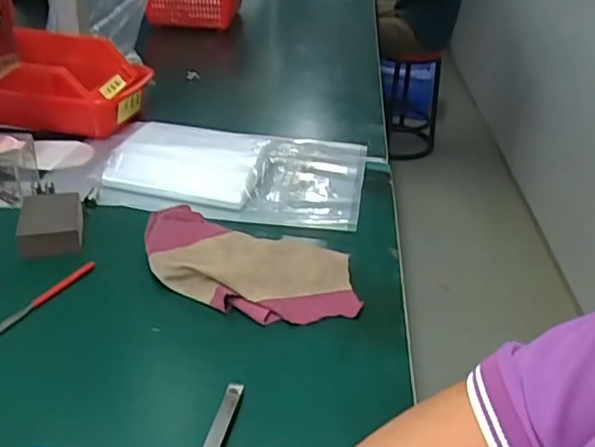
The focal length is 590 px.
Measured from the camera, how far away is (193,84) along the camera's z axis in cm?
102.5

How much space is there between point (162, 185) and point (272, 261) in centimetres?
19.1

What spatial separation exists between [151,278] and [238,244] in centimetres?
8.0

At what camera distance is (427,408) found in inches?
13.30

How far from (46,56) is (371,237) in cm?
55.3

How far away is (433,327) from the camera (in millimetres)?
1921

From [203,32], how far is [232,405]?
3.563 ft

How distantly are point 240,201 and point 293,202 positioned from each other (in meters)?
0.058

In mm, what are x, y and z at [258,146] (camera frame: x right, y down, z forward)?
(-42, -83, 636)

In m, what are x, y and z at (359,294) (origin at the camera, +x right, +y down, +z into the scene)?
(0.051, 0.058, 0.487)

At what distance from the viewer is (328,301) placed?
480 mm

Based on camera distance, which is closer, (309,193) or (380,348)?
(380,348)

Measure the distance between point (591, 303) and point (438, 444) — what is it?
171.6cm

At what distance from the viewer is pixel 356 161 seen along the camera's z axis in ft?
2.288

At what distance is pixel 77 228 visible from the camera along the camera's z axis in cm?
52.7

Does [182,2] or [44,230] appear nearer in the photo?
[44,230]

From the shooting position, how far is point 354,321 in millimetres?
468

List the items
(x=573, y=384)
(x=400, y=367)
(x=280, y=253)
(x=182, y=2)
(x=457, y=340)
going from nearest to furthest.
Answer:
(x=573, y=384) < (x=400, y=367) < (x=280, y=253) < (x=182, y=2) < (x=457, y=340)

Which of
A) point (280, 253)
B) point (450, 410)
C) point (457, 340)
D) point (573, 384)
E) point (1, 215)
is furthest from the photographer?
point (457, 340)

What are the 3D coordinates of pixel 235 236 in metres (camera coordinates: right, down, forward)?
(-0.051, 0.011, 0.490)

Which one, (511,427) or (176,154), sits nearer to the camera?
(511,427)

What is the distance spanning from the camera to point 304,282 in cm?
48.6

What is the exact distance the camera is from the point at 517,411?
305 millimetres
